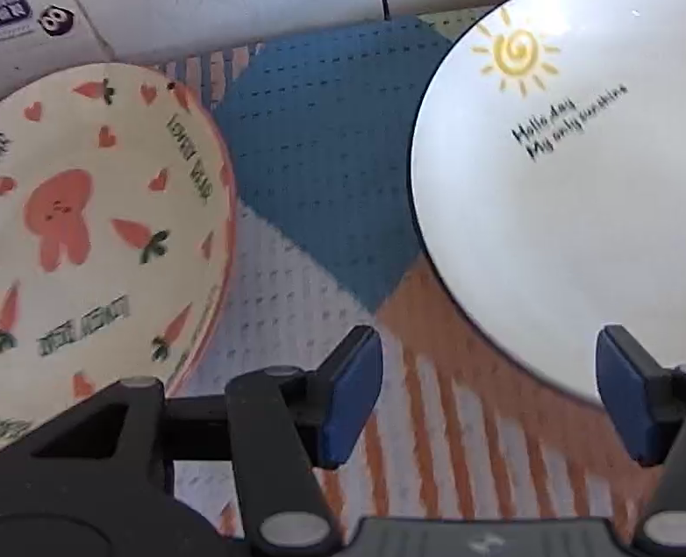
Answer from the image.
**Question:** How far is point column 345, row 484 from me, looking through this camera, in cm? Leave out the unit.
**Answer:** 23.7

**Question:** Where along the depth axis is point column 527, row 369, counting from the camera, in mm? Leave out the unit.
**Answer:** 189

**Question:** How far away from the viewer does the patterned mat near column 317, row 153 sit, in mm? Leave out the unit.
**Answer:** 291

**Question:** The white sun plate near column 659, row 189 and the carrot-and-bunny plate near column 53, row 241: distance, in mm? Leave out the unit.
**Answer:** 279

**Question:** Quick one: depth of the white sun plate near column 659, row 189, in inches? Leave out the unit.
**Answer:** 9.4

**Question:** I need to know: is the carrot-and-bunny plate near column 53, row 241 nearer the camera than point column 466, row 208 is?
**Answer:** No

